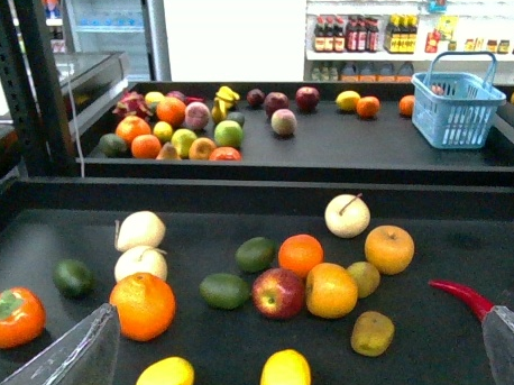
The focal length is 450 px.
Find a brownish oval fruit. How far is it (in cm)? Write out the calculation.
Location: (370, 331)
Opposite edges: (361, 355), (382, 313)
Span in the image = √((382 - 361)² + (355 - 313)²) = 47 px
Physical span ≈ 6.7 cm
Distance from the camera = focal length · physical span / span in the image = 450 · 6.7 / 47 = 64.1 cm
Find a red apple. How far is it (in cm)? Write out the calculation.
Location: (277, 292)
Opposite edges: (253, 293), (304, 293)
Span in the image = 304 - 253 = 51 px
Physical span ≈ 8.0 cm
Distance from the camera = focal length · physical span / span in the image = 450 · 8.0 / 51 = 70.6 cm
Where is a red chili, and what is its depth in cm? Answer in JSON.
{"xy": [461, 296], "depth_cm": 74.4}
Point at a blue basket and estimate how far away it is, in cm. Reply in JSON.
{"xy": [457, 108], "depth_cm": 129.7}
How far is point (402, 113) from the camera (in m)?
1.628
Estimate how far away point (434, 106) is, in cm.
132.2
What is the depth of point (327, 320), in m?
0.705
